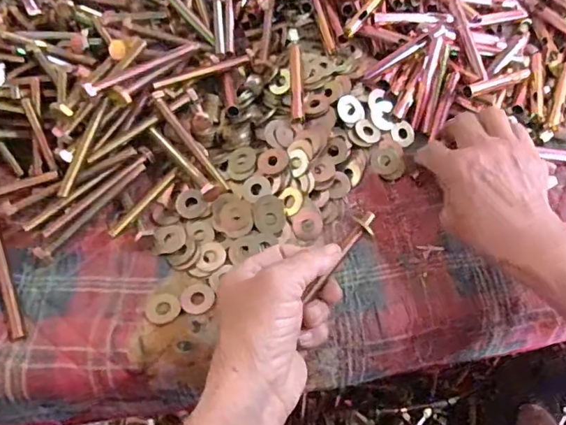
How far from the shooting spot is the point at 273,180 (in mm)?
423

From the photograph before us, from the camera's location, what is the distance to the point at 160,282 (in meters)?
0.400

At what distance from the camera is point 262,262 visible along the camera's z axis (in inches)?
13.40

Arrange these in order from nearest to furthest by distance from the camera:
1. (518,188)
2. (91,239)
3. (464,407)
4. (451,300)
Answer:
(518,188) < (451,300) < (91,239) < (464,407)

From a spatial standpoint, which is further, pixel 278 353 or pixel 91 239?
pixel 91 239

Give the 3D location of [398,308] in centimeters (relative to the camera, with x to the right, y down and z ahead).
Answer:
(8.9, 7.3, 37.3)

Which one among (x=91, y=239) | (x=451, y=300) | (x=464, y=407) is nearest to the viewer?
(x=451, y=300)

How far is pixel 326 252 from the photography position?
32.7 cm

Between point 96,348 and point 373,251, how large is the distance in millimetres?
213

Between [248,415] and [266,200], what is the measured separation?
7.26 inches

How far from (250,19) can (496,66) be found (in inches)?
9.90

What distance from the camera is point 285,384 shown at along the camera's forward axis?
0.292m

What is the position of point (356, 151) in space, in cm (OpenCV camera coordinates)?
(6.7, -5.4, 43.4)

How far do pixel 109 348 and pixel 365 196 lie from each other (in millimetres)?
225

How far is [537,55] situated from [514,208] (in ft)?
0.733

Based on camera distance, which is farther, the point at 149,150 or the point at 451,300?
the point at 149,150

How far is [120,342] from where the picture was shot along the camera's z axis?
1.233 feet

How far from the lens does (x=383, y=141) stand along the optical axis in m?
0.438

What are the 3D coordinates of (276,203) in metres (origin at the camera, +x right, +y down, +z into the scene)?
(-0.004, -0.008, 0.414)

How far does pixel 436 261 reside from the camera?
38.6cm

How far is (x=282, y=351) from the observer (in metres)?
0.289

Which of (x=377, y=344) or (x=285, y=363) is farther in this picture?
(x=377, y=344)

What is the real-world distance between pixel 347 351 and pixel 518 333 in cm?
13.6
